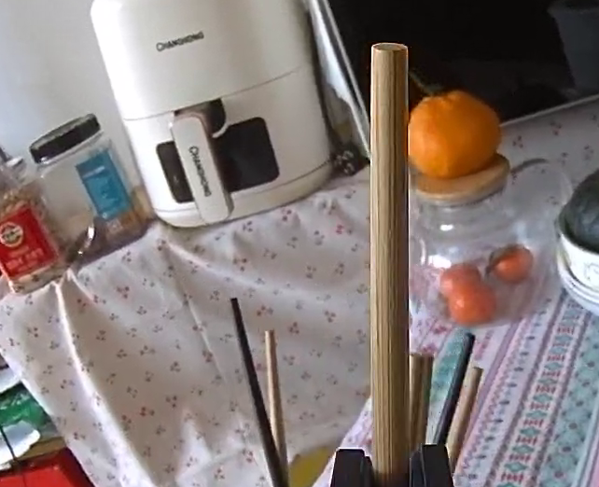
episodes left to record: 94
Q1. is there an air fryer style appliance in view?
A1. Yes, there's a white one at the back of the table.

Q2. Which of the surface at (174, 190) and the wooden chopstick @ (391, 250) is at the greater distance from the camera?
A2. Farther: the surface at (174, 190)

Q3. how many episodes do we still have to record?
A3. There are 94 episodes left to record.

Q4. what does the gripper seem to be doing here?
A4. It seems to be picking up or placing a wooden chopstick held upright in its jaws.

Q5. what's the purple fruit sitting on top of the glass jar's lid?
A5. The fruit on the lid is orange, not purple.

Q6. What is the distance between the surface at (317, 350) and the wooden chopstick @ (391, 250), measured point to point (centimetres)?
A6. I get 73.3 centimeters.

